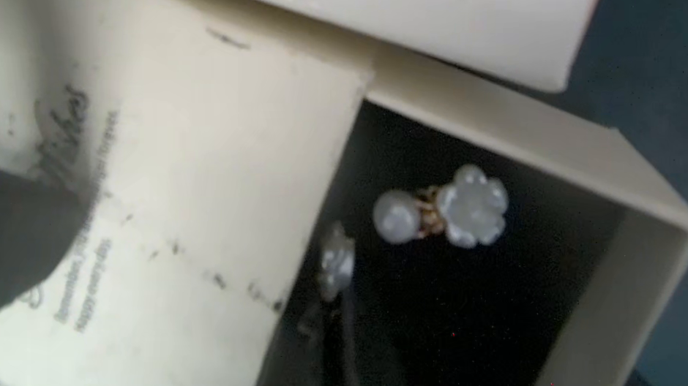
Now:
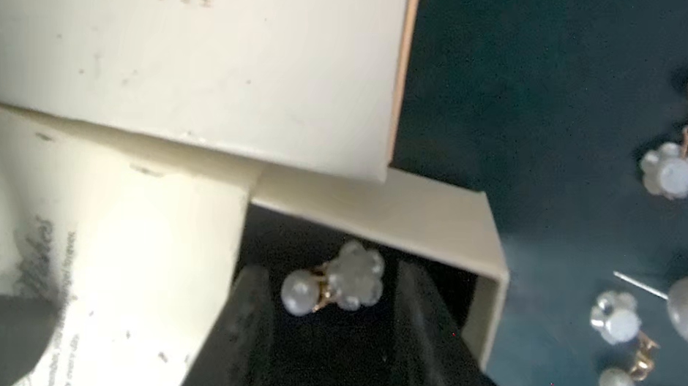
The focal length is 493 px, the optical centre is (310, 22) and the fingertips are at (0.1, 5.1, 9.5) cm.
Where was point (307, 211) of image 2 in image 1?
[437, 118]
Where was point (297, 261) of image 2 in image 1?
[390, 183]
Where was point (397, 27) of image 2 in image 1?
out of view
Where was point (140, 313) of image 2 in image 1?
[194, 224]
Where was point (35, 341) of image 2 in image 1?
[54, 242]
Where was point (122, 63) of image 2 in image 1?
out of view
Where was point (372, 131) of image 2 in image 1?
[562, 18]
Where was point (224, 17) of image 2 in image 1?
out of view
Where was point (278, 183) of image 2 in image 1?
[400, 77]
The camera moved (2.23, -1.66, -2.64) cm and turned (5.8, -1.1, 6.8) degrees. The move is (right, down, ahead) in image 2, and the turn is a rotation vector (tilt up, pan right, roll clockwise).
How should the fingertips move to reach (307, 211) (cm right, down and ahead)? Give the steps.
Match in image 1: (437, 118)
Lens distortion: small
Without the rotation = (437, 118) rotated by (-5.8, 1.1, -6.8) degrees = (464, 155)
Parallax in x = 464 − 307 = 157 px
Pixels from centre = 464 − 310 = 154 px
Depth = (focal length × move right − pixels from centre × move ahead) ÷ parallax = (493 × 2.23 − 154 × (-2.64)) ÷ 157 = (1099.39 − (-406.56)) ÷ 157 = 1505.95 ÷ 157 = 9.6 cm
Right of the camera ≈ -0.1 cm
Down from the camera ≈ 3.5 cm
From the fingertips = (right, down, depth) − fingertips = (-0.1, 3.5, 9.6) − (0.1, 5.1, 9.5) = (-0.2, -1.6, 0.1) cm
If I closed now, would that point be between the fingertips? maybe
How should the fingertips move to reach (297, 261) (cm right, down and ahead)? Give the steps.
Match in image 1: (390, 183)
Lens distortion: small
Without the rotation = (390, 183) rotated by (-5.8, 1.1, -6.8) degrees = (425, 229)
Parallax in x = 425 − 297 = 128 px
Pixels from centre = 425 − 310 = 115 px
Depth = (focal length × move right − pixels from centre × move ahead) ÷ parallax = (493 × 2.23 − 115 × (-2.64)) ÷ 128 = (1099.39 − (-303.6)) ÷ 128 = 1402.99 ÷ 128 = 11.0 cm
Right of the camera ≈ -0.3 cm
Down from the camera ≈ 5.0 cm
From the fingertips = (right, down, depth) − fingertips = (-0.3, 5.0, 11.0) − (0.1, 5.1, 9.5) = (-0.4, -0.1, 1.5) cm
If I closed now, would that point be between the fingertips? maybe
